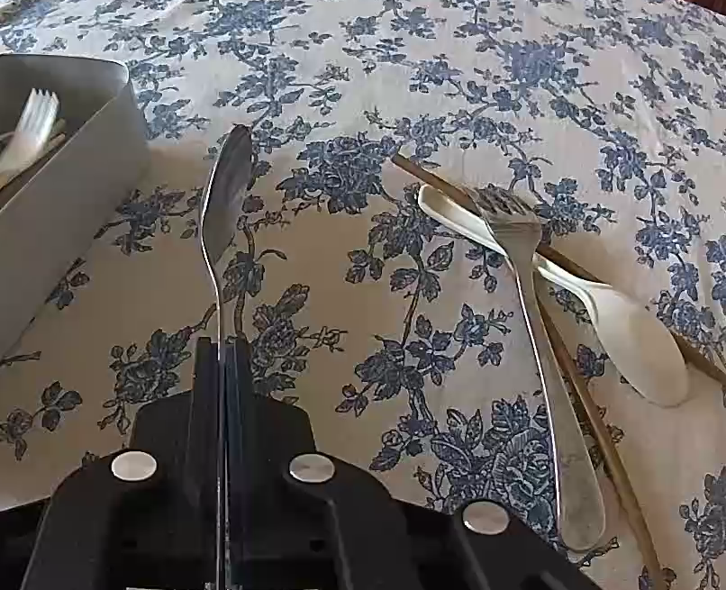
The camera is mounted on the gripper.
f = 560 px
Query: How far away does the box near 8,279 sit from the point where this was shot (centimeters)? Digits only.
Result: 18.1
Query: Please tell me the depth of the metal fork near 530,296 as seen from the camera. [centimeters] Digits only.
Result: 22.5
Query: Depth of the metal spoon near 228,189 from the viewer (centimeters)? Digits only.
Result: 14.7
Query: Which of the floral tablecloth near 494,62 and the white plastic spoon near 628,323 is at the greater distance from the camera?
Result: floral tablecloth
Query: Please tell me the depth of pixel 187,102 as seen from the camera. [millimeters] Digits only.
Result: 309
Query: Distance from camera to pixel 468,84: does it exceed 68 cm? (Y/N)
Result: N.
